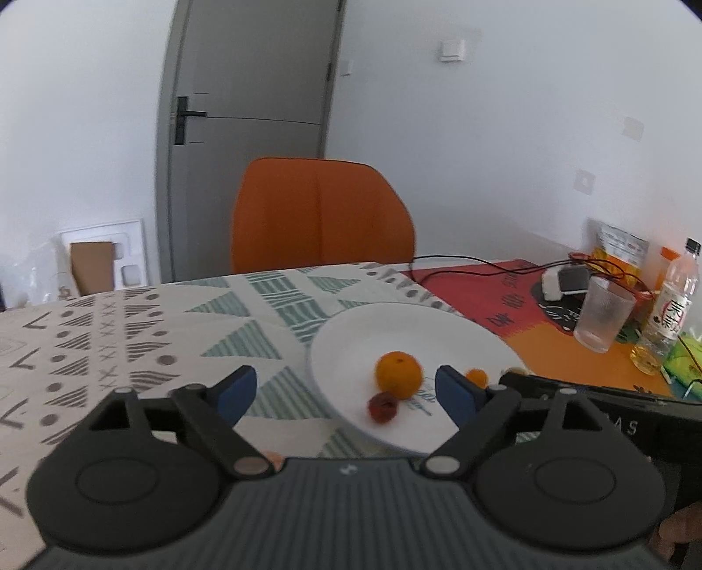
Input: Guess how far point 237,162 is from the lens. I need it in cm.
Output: Around 143.7 centimeters
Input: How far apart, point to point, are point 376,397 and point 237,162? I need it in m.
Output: Around 1.503 meters
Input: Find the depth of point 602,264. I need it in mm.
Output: Around 539 millimeters
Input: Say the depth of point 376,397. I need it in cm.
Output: Around 24.1 centimeters
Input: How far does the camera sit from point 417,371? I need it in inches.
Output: Around 10.5 inches
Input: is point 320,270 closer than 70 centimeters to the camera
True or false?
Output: True
